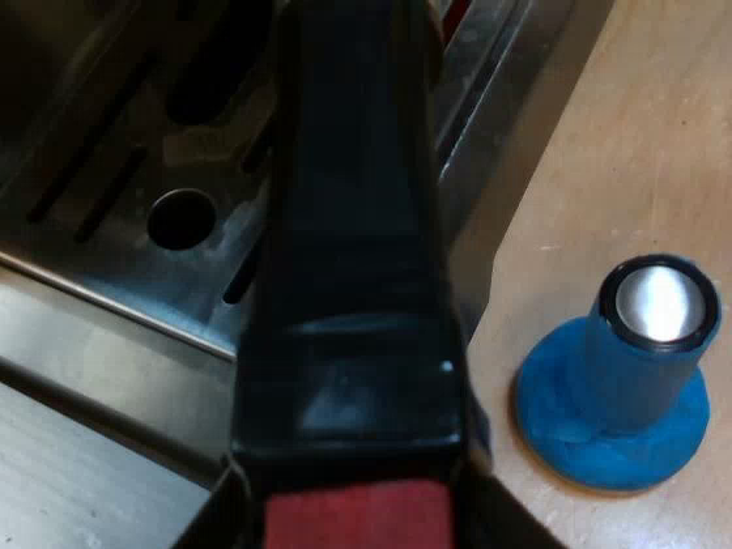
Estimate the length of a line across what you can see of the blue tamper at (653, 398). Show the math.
True size ≈ 4.7 cm
Edge pixels: (574, 319), (700, 444)
Size in pixels = √((700 − 574)² + (444 − 319)²) = 177 px
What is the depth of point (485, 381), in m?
0.24
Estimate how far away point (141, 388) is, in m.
0.20
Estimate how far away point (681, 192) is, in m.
0.26
